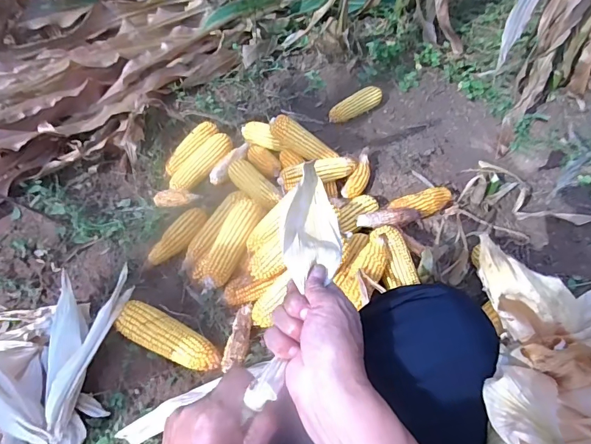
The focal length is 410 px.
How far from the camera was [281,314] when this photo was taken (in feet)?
1.161

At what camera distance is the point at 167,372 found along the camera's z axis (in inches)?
27.69

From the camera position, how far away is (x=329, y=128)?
1188 mm

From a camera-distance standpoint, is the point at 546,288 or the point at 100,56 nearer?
the point at 546,288

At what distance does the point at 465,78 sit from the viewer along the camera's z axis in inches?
55.50

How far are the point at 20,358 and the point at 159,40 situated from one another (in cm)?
96.4

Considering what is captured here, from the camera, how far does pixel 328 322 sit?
316 mm

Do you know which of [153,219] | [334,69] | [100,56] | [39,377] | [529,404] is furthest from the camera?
[334,69]

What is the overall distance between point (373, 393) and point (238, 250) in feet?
1.651

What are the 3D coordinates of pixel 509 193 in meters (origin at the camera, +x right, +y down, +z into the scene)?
(0.532, -0.070, 1.019)

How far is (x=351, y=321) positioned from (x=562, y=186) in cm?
99.6

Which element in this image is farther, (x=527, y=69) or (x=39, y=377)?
(x=527, y=69)

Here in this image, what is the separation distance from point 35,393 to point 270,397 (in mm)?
602

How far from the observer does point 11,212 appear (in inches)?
36.36

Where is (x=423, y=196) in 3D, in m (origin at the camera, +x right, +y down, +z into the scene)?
(0.290, -0.059, 0.927)

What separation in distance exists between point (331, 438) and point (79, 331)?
23.60 inches

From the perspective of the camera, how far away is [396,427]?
280 millimetres

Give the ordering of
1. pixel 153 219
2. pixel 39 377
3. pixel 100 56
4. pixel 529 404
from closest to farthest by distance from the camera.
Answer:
pixel 529 404, pixel 39 377, pixel 153 219, pixel 100 56

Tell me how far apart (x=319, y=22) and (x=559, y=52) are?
74.4 cm

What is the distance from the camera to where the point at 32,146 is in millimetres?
1025

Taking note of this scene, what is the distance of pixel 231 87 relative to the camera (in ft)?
4.177

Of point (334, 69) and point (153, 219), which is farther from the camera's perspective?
point (334, 69)

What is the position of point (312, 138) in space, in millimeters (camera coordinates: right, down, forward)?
(42, -203, 995)
